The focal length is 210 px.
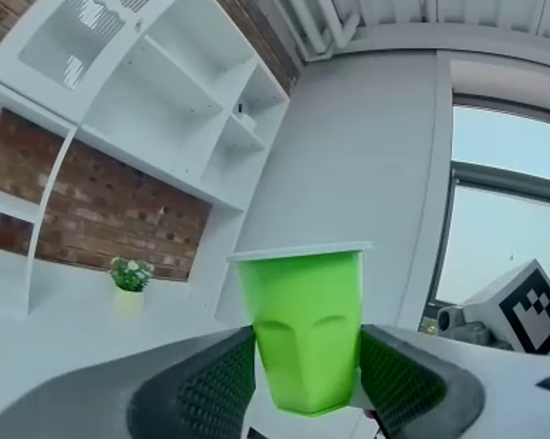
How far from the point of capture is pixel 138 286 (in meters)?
0.73

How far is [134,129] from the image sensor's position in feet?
2.51

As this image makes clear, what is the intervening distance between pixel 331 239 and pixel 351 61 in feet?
4.60

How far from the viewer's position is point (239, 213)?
100.9 centimetres

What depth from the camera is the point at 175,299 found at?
0.98 m

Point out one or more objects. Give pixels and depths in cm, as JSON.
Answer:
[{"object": "bright green plastic cup", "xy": [307, 323], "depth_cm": 8.2}]

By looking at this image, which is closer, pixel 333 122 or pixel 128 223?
pixel 128 223

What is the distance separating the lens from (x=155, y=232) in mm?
994

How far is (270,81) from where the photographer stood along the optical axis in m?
0.97

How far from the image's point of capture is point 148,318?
28.13 inches

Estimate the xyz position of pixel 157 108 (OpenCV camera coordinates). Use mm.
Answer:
(-503, -459, 814)

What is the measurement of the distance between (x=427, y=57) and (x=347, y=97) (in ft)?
2.23

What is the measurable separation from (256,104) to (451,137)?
110.9 cm

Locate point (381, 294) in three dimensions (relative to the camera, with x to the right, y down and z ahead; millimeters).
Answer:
(484, 351, 875)

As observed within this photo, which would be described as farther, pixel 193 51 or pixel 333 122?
pixel 333 122

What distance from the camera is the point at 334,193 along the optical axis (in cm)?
114.6

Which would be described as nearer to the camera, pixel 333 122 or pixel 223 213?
pixel 223 213

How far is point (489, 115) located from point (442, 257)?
3.827 ft
